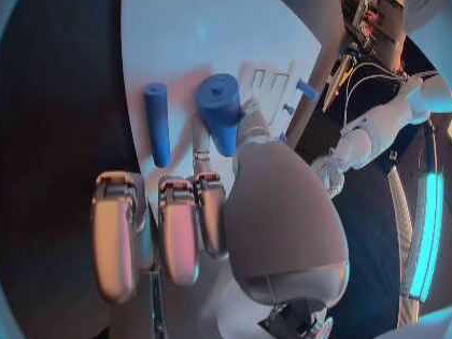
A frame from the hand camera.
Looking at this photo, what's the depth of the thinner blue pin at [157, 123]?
0.081m

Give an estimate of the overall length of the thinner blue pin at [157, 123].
0.047m

